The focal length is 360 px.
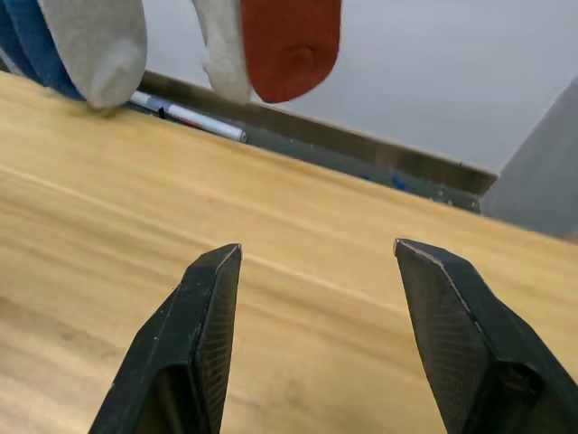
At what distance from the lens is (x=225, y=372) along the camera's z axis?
0.079 m

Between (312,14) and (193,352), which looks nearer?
(193,352)

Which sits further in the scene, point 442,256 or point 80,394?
point 80,394

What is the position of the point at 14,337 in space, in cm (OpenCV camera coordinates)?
(-15.5, 6.9, 19.7)

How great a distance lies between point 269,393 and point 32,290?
15.7 cm

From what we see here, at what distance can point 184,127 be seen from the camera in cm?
31.3

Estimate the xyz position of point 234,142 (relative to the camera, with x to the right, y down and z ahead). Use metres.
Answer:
(-0.047, -0.063, 0.307)

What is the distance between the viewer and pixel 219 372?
73mm

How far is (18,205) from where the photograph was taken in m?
0.251

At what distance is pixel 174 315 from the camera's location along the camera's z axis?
0.067m

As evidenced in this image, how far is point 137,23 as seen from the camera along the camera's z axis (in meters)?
0.293

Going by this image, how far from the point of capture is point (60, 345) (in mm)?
196

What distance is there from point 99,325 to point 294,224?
0.459ft

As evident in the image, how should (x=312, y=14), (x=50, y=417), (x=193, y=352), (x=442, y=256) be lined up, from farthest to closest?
1. (x=312, y=14)
2. (x=50, y=417)
3. (x=442, y=256)
4. (x=193, y=352)

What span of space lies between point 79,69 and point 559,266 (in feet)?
1.315

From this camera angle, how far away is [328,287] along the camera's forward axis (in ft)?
0.755

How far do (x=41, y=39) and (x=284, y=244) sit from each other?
0.792 feet

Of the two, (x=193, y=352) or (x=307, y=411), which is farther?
(x=307, y=411)

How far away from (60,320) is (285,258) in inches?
5.55

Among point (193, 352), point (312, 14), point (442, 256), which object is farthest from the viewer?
point (312, 14)

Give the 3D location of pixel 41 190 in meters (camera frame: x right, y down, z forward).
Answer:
(-0.184, -0.018, 0.261)

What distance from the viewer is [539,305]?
23.9 centimetres

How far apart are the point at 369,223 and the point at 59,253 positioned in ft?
0.710
